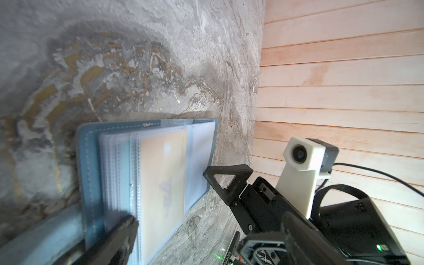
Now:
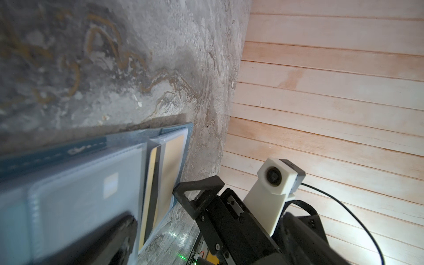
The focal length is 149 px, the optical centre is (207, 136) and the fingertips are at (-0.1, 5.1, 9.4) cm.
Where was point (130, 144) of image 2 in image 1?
[175, 126]
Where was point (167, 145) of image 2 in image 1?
[198, 131]
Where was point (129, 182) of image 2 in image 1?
[175, 151]
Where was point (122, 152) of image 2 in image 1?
[170, 128]
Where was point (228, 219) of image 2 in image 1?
[261, 204]
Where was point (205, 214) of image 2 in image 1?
[238, 201]
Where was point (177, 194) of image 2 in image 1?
[208, 176]
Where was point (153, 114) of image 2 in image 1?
[187, 109]
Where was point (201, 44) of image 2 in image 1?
[219, 56]
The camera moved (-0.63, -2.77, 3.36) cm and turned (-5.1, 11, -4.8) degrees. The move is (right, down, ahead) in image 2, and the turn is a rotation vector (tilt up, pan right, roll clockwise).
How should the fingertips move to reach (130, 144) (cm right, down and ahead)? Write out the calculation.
Same point in image 1: (175, 126)
Lens distortion: small
Corrected for the turn = (175, 126) rotated by (5.1, -11, 4.8) degrees = (144, 107)
Parallax in y = 107 - 144 = -37 px
Pixels from centre = 107 - 136 = -29 px
Depth = (focal length * move down - pixels from centre * move ahead) / parallax = (149 * (-2.77) - (-29) * 3.36) / (-37) = (-412.73 - (-97.44)) / (-37) = -315.29 / (-37) = 8.5 cm
Right of the camera = (x - centre x) * depth / focal length = (130 - 207) * 8.5 / 149 = -4.4 cm
Down from the camera = (y - centre y) * depth / focal length = (144 - 136) * 8.5 / 149 = 0.5 cm
Offset = (right, down, depth) - fingertips = (-4.4, 0.5, 8.5) - (-0.1, 5.1, 9.4) = (-4.3, -4.6, -0.9) cm
Between the fingers? no
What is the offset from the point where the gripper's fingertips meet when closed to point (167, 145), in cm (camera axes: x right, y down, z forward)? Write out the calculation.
Same point in image 1: (198, 131)
Lens distortion: small
Corrected for the turn = (198, 131) rotated by (5.1, -11, 4.8) degrees = (169, 115)
Parallax in y = 115 - 145 = -30 px
Pixels from centre = 115 - 136 = -21 px
Depth = (focal length * move down - pixels from centre * move ahead) / parallax = (149 * (-2.77) - (-21) * 3.36) / (-30) = (-412.73 - (-70.56)) / (-30) = -342.17 / (-30) = 11.4 cm
Right of the camera = (x - centre x) * depth / focal length = (167 - 207) * 11.4 / 149 = -3.1 cm
Down from the camera = (y - centre y) * depth / focal length = (145 - 136) * 11.4 / 149 = 0.7 cm
Offset = (right, down, depth) - fingertips = (-3.1, 0.7, 11.4) - (-0.1, 5.1, 9.4) = (-3.0, -4.4, 2.0) cm
Between the fingers? no
